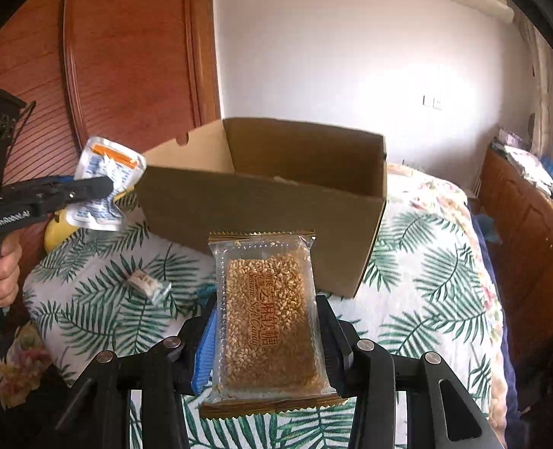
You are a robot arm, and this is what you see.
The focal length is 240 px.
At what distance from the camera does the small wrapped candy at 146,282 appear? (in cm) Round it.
23
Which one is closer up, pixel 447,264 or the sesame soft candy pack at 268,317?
sesame soft candy pack at 268,317
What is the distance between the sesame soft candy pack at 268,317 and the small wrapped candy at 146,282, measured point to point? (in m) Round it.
0.20
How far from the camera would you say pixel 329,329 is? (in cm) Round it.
9
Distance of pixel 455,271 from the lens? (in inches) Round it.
10
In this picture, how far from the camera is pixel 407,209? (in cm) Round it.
37
